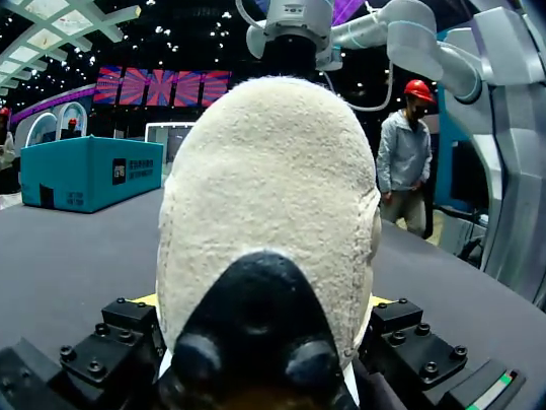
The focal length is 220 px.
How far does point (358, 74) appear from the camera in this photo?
439.8 centimetres

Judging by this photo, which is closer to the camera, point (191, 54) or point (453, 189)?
point (453, 189)

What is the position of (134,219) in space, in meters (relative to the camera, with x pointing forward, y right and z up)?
(0.293, -0.223, -0.021)

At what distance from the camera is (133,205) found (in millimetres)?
374

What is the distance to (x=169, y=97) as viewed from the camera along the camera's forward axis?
435.1 centimetres

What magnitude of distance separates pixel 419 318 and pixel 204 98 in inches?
221.59

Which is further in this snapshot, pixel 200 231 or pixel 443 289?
pixel 443 289

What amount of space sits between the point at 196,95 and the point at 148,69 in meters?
1.533

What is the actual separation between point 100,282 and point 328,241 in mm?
182

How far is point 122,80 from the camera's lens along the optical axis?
11.983 ft

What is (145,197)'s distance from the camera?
0.458 m

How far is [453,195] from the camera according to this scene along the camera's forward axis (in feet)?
3.270

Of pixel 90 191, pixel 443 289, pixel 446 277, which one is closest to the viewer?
pixel 443 289

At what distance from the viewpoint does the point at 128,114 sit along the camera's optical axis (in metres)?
4.038

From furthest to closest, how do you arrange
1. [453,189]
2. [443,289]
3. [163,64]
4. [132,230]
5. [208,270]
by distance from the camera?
[163,64] → [453,189] → [132,230] → [443,289] → [208,270]

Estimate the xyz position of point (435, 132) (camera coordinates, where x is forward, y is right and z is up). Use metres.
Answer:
(3.148, 3.174, 1.467)

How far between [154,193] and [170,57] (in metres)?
5.465

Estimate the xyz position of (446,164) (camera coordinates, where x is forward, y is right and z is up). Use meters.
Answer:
(1.545, 1.669, 0.410)

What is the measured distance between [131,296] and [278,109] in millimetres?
158

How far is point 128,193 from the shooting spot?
1.382 ft

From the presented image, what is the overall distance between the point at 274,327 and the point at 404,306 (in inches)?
2.36

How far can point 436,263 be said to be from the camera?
0.743ft

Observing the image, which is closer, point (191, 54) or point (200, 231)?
point (200, 231)
